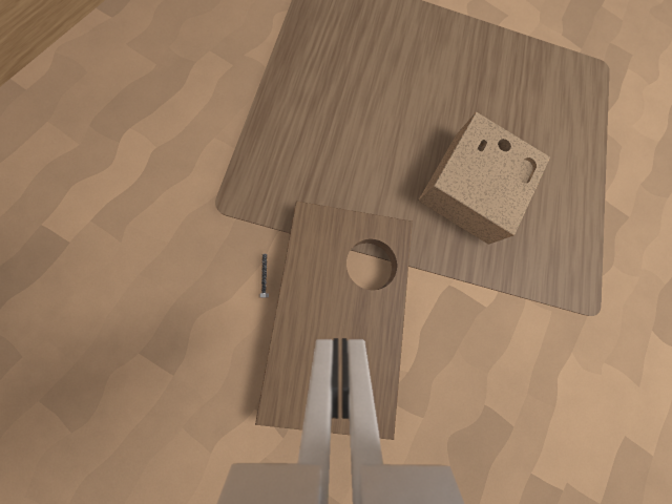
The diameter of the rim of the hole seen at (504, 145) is 1.1cm.
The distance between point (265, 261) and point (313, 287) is 4.2cm.
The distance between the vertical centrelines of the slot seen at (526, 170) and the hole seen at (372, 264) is 14.1cm.
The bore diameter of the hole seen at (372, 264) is 3.8cm.
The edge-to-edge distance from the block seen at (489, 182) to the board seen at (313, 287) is 2.5cm.
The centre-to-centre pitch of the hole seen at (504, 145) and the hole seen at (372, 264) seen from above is 14.0cm.
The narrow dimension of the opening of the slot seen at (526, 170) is 1.2cm.
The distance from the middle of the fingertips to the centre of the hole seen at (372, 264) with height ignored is 5.8cm.
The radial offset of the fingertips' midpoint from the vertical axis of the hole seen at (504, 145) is 19.8cm.
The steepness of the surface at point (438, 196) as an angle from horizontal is 90°.
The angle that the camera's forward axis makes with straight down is 13°.
